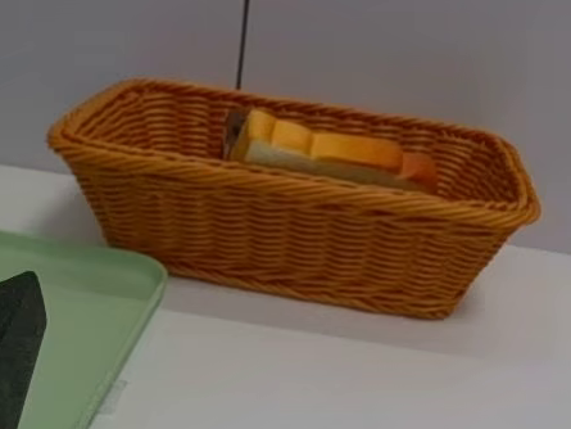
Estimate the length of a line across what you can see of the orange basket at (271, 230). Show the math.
Physical span ≈ 25.5 cm
Opposite edges: (68, 164), (511, 233)
Apparent span = sqrt((511 - 68)^2 + (233 - 164)^2) = 448 px
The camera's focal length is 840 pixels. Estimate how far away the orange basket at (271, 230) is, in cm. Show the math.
Distance = focal length * physical span / apparent span = 840 * 25.5 / 448 = 47.8 cm
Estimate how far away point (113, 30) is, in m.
0.626
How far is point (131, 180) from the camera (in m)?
0.478
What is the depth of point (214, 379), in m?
0.430
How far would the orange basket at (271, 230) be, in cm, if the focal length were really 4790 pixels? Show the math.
Distance = focal length * physical span / apparent span = 4790 * 25.5 / 448 = 272.6 cm
